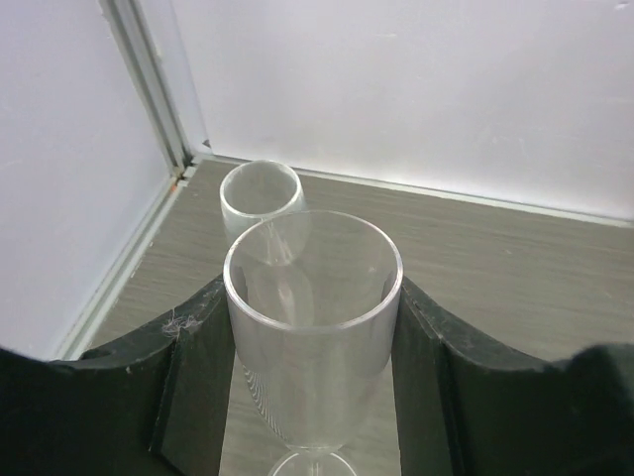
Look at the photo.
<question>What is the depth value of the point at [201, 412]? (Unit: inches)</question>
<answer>4</answer>
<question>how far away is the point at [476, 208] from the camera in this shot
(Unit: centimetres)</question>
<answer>50</answer>
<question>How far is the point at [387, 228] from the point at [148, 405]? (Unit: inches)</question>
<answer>17</answer>
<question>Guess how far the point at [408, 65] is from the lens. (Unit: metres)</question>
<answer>0.42</answer>
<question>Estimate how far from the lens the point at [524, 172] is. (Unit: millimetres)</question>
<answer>482</answer>
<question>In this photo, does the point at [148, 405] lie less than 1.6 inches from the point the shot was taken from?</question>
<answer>No.</answer>
